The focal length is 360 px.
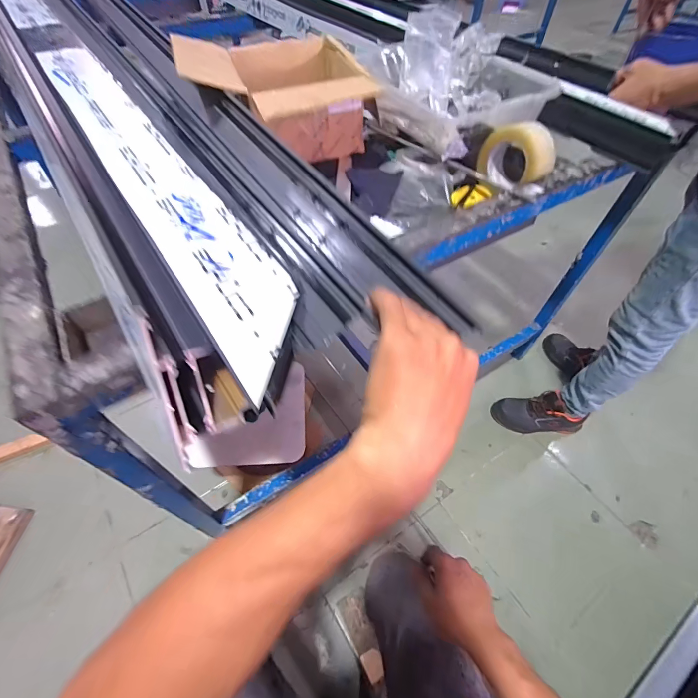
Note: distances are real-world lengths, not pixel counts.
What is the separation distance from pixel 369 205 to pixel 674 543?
1.29 m

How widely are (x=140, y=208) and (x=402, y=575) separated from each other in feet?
2.23

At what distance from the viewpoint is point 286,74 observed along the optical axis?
2.589ft

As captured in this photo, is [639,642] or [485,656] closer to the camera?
[485,656]

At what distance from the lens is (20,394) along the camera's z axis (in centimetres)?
34.5

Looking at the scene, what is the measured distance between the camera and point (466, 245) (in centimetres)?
55.9

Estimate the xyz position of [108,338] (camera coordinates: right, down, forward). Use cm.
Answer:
(-30.6, -1.3, 46.0)

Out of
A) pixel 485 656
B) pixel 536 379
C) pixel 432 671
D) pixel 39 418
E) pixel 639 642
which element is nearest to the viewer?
pixel 39 418

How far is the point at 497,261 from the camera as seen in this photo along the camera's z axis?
1747 mm

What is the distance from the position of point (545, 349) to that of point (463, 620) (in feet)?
4.01

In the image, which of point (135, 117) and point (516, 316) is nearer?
point (135, 117)

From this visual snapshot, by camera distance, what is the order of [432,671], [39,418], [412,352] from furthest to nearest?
1. [432,671]
2. [39,418]
3. [412,352]

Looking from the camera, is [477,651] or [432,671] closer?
[477,651]

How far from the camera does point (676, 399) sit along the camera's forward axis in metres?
1.27

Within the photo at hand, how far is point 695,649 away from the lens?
0.89 m

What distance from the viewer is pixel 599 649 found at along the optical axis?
0.91 metres

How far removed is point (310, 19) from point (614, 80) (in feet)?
2.71

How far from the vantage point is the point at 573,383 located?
110.2cm

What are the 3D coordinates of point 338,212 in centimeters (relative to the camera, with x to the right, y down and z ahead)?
(-1.2, -15.4, 40.7)

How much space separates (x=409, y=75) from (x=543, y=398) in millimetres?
982

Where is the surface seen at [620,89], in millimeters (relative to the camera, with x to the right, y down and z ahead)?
(523, -499, 694)

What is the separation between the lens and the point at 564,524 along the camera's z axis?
107.0cm

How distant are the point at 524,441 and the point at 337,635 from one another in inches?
31.27
